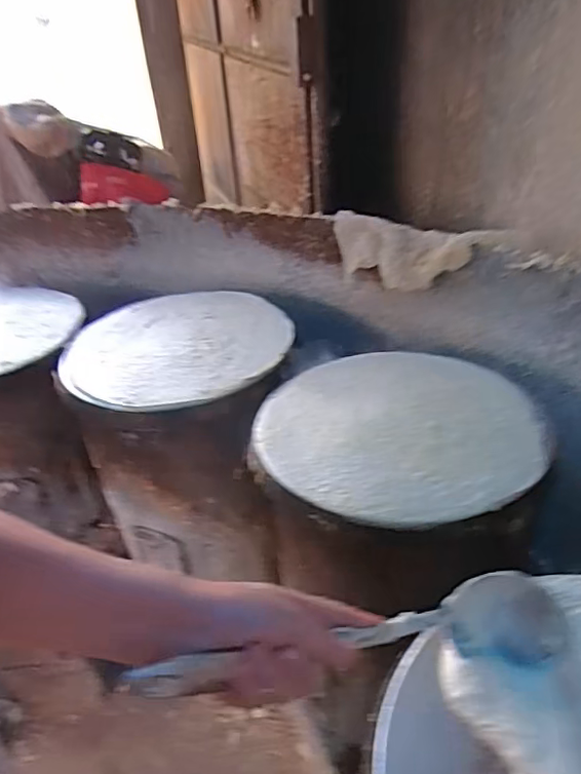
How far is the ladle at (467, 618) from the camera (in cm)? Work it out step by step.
Endpoints: (123, 675), (570, 632)
Physical size ≈ 31.1 cm
Size in the image = √((570 - 123)² + (675 - 632)²) = 449 px
Focal length ≈ 580 px
Depth = focal length × physical size / size in the image = 580 × 31.1 / 449 = 40.2 cm
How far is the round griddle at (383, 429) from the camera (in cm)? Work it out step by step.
Endpoints: (251, 444), (552, 444)
Physical size ≈ 39.3 cm
Size in the image = 552 - 251 = 301 px
Depth = focal length × physical size / size in the image = 580 × 39.3 / 301 = 75.7 cm
